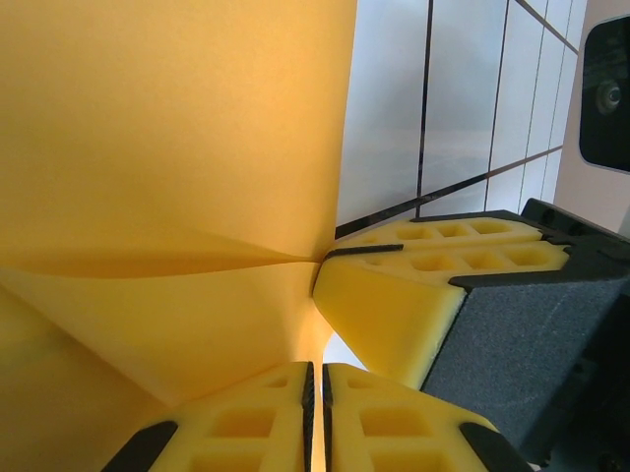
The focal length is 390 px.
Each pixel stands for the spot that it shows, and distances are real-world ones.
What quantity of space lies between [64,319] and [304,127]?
0.069m

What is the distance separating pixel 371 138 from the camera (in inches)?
5.05

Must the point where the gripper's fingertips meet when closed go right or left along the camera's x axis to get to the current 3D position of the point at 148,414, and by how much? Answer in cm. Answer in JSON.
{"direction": "left", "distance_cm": 3.5}

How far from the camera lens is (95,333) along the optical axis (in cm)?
6.7

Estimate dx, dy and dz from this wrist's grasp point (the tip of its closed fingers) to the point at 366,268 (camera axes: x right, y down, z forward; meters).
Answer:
(0.012, -0.026, 0.006)

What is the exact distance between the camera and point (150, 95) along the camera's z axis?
69 millimetres

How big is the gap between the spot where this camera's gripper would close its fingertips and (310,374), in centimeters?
1.0

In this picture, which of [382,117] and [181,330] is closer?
[181,330]

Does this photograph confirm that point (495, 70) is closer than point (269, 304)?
No

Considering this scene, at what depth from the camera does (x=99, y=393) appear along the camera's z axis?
71 millimetres

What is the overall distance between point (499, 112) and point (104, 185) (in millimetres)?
235

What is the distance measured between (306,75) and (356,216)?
4.9 cm

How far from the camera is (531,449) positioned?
4.12 inches

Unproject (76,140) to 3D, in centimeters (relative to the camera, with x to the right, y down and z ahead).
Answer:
(-3.7, -1.6, 6.1)

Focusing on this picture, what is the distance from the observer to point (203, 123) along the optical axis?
7.8cm

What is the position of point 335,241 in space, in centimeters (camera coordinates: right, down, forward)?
(0.7, 0.1, 12.3)

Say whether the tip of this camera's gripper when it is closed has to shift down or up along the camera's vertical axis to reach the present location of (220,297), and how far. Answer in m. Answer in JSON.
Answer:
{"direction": "up", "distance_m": 0.021}

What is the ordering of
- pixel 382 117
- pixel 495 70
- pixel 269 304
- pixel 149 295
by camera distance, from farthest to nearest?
pixel 495 70, pixel 382 117, pixel 269 304, pixel 149 295

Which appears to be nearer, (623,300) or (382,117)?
(623,300)

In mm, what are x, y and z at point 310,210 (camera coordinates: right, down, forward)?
(-1, -8, 109)

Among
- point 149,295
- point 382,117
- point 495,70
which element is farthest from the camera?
point 495,70

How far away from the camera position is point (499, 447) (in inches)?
2.26

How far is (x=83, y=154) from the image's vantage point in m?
0.062

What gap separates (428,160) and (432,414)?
0.399 feet

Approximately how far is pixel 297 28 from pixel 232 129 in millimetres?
32

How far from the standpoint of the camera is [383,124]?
13.2 cm

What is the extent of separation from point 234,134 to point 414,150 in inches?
3.59
